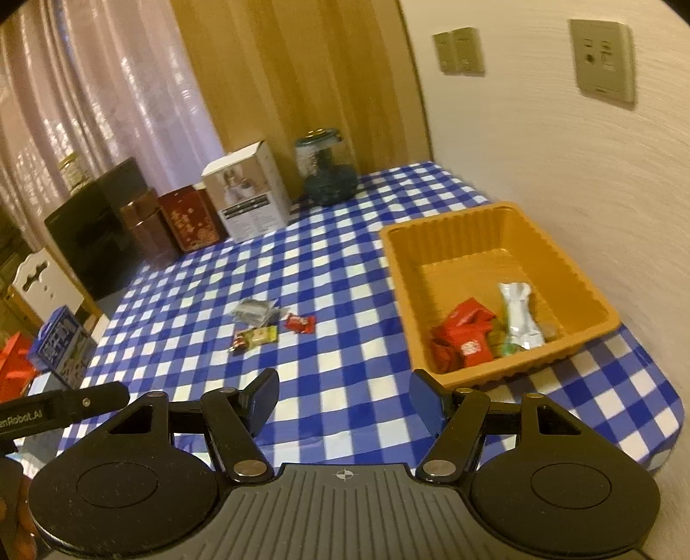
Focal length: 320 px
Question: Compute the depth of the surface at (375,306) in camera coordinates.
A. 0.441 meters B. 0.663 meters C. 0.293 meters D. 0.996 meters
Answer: A. 0.441 meters

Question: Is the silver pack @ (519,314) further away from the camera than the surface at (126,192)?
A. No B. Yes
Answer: A. No

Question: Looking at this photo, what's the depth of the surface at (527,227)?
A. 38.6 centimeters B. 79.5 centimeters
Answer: A. 38.6 centimeters

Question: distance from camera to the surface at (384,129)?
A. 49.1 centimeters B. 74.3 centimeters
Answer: B. 74.3 centimeters

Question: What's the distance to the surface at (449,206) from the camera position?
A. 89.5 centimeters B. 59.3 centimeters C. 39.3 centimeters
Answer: B. 59.3 centimeters

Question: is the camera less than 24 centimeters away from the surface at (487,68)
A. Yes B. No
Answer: B. No

